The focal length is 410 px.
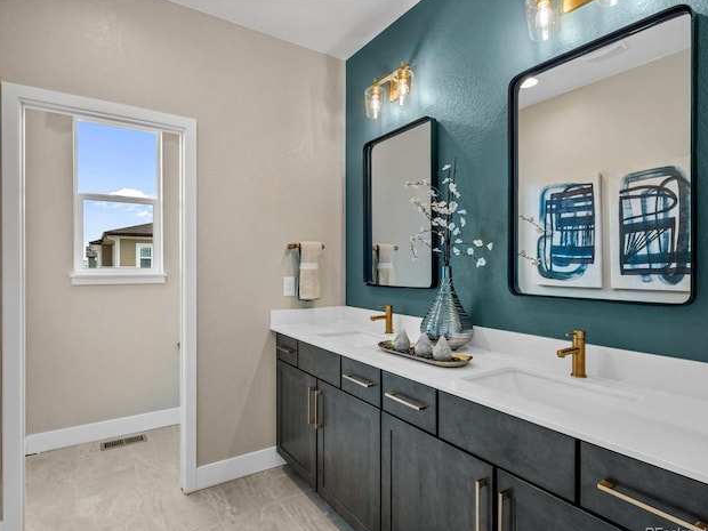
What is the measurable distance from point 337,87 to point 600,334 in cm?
234

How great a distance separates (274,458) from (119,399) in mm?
1427

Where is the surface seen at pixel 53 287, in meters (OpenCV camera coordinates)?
(-2.13, 0.15, 2.94)

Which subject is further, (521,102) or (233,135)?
(233,135)

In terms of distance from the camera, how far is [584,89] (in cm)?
157

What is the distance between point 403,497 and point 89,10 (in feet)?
8.92

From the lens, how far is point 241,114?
258 centimetres

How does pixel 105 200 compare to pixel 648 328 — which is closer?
pixel 648 328

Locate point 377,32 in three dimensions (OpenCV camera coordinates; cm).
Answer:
(15, -148, 265)

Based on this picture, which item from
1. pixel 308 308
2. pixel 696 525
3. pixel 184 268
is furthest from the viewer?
pixel 308 308

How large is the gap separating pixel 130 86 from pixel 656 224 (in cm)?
249

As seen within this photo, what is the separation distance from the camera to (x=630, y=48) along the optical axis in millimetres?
1437

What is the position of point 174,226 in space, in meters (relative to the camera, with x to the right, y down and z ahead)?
(-1.50, -0.32, 3.47)

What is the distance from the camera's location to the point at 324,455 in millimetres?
2089

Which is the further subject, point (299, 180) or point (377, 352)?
point (299, 180)

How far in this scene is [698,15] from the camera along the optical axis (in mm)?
1291

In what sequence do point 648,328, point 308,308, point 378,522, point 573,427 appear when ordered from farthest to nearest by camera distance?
point 308,308 > point 378,522 > point 648,328 > point 573,427

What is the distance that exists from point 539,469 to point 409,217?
155cm

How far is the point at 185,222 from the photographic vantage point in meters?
2.37

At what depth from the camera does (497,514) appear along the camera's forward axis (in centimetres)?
120

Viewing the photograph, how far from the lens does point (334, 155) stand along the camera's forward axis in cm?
294

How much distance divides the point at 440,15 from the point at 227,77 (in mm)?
1282

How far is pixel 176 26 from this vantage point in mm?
2367
